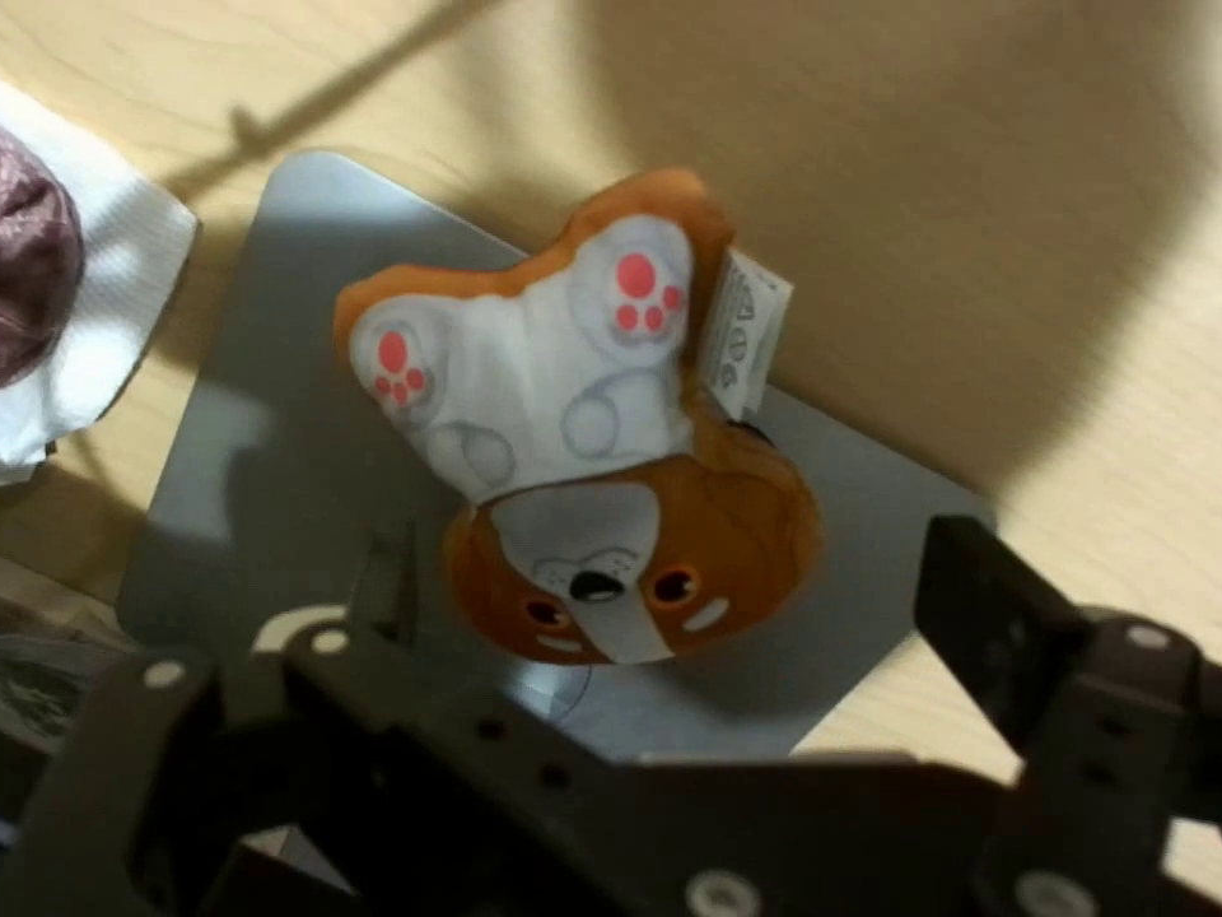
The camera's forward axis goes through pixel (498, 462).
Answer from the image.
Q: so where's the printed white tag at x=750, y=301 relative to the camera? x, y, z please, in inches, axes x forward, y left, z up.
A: 8.2, -2.2, 1.4
